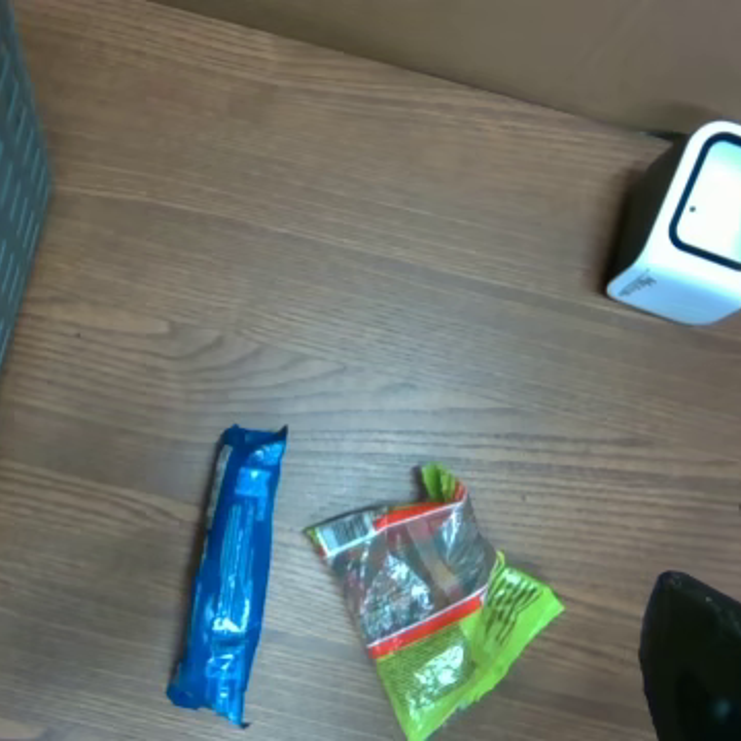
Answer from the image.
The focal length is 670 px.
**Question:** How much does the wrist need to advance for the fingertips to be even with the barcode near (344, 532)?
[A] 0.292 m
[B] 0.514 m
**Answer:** A

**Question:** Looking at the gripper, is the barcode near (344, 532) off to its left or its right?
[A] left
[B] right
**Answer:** B

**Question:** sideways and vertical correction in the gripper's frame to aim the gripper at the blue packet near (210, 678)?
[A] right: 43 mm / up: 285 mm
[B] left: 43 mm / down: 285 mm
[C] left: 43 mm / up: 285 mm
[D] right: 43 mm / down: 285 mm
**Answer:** B

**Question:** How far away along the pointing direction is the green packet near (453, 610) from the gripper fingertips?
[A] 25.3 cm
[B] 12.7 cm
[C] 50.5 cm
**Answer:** A

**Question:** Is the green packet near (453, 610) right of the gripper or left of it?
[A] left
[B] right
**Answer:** B

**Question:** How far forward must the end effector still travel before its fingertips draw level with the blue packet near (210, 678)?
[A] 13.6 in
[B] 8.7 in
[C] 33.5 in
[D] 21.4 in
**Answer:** B

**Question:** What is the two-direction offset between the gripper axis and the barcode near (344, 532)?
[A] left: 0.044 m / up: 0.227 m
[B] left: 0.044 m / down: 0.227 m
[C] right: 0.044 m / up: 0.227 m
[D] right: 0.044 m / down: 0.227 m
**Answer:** D

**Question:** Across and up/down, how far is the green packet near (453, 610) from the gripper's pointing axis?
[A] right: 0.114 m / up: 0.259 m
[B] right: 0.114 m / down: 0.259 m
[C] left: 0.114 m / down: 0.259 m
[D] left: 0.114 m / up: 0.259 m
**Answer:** B

